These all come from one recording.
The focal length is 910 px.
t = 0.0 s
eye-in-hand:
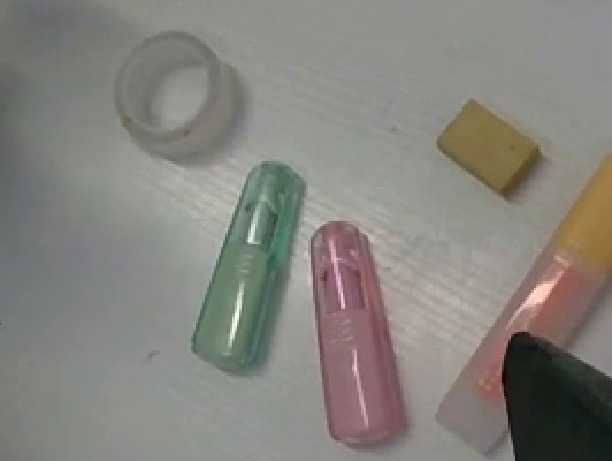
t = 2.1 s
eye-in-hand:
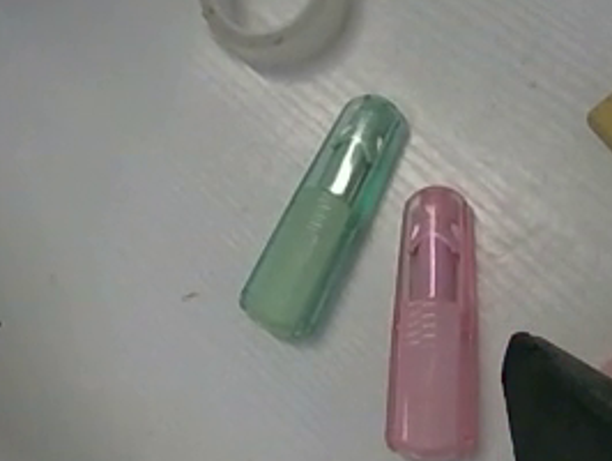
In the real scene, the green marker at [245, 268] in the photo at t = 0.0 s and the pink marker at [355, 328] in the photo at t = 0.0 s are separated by 5 centimetres, point to point.
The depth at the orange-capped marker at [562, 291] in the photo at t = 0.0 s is 32 centimetres.
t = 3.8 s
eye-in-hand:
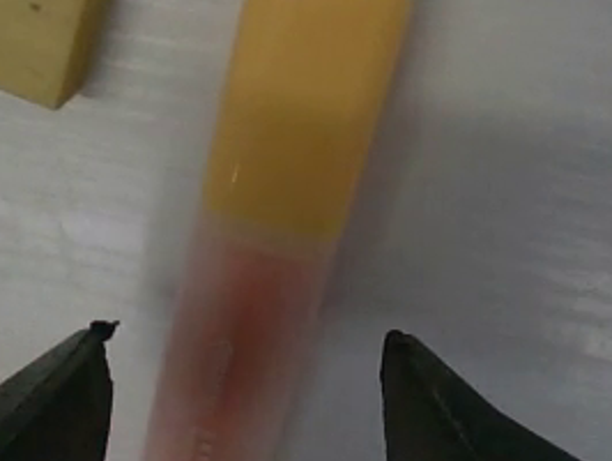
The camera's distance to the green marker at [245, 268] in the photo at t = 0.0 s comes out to 36 centimetres.
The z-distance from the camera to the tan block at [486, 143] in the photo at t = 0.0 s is 34 centimetres.
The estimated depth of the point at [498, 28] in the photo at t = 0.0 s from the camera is 36 centimetres.
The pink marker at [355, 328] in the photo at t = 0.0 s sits 34 centimetres from the camera.
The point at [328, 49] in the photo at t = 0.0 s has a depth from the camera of 38 centimetres.
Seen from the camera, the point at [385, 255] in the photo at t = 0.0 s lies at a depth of 35 centimetres.
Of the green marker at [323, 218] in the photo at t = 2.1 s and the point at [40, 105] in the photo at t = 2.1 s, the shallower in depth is the green marker at [323, 218] in the photo at t = 2.1 s.
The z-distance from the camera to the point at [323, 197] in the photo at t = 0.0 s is 37 centimetres.
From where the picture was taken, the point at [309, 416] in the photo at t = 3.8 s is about 17 centimetres away.
